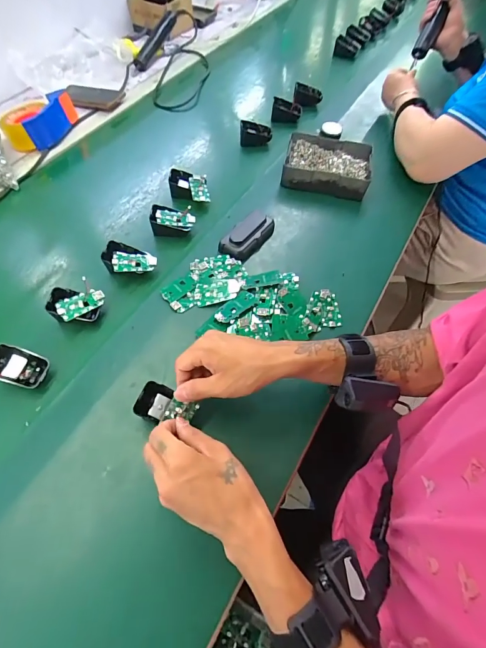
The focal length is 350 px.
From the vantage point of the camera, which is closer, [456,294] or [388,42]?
[456,294]

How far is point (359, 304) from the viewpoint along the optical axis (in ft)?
1.806

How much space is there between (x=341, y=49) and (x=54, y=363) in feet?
3.616

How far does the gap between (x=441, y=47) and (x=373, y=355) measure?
2.805 feet

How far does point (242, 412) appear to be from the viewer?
17.47 inches

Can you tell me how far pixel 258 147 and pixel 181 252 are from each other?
0.333 meters

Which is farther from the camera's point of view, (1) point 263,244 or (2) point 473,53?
(2) point 473,53

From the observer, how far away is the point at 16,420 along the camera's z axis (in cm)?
43.1

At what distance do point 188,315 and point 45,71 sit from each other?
79.2cm

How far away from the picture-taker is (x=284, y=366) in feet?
1.239

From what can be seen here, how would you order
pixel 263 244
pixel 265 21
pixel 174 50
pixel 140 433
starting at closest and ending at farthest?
pixel 140 433 → pixel 263 244 → pixel 174 50 → pixel 265 21

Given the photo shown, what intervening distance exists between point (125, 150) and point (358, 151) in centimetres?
52.7

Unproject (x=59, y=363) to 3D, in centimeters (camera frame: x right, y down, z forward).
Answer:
(-25.7, 5.5, 48.6)

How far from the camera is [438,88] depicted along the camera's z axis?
2.819 feet

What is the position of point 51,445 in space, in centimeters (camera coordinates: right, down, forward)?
(-22.5, 14.2, 40.8)

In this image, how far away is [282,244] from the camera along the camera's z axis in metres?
0.618

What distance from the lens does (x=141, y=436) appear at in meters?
0.431

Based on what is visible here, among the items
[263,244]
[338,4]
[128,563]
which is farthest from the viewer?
[338,4]

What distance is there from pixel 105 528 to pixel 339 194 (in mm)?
645

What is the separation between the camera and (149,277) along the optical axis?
1.842 ft

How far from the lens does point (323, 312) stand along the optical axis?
529 mm

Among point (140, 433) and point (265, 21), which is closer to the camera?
point (140, 433)

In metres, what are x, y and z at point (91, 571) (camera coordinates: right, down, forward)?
(-0.154, 0.251, 0.356)
